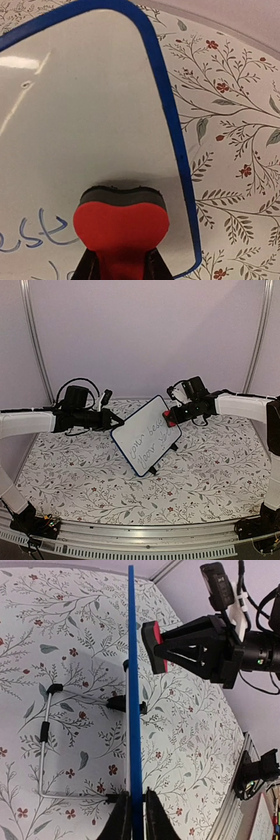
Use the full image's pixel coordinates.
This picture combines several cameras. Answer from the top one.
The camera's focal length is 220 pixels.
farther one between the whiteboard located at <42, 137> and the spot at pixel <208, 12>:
the spot at pixel <208, 12>
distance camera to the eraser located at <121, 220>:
7.9 centimetres
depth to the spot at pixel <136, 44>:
8.1 centimetres
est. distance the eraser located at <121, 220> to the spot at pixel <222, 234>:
16.4 centimetres
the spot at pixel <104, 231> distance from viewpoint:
7.9 centimetres
